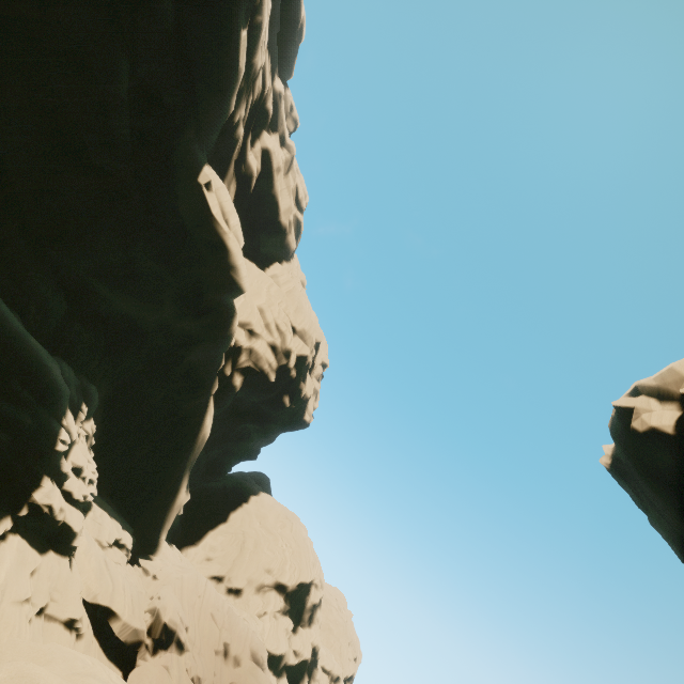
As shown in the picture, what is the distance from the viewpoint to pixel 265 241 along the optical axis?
4672cm

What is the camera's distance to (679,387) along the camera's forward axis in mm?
13750

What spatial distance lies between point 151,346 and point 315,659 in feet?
130

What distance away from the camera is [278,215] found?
146 feet

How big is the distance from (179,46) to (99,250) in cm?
1071

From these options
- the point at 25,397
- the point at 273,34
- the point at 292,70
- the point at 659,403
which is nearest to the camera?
the point at 25,397

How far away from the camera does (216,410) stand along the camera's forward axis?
31.9 metres

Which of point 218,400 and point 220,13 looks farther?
point 218,400

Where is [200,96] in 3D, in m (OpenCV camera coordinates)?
(-8.20, -14.20, 19.80)

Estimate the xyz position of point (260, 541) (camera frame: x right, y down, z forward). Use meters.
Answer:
(-7.78, 18.98, 32.56)

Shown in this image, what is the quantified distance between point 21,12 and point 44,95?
2307 millimetres

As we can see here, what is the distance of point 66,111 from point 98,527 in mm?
18415

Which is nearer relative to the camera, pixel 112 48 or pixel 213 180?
pixel 112 48

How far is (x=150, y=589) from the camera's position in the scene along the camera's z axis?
1836 cm

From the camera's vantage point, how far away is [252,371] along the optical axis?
32.8 metres

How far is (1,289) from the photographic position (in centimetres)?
1263

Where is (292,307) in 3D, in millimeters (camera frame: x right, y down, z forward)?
(-6189, -4326, 42594)

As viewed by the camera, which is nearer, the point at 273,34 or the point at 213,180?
the point at 213,180

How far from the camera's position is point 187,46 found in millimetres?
17516

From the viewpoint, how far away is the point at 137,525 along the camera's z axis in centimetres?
2214

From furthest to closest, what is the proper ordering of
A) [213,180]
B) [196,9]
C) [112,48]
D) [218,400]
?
1. [218,400]
2. [213,180]
3. [196,9]
4. [112,48]

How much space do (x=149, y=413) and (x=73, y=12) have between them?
783 inches

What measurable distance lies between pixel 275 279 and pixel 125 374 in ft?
83.7
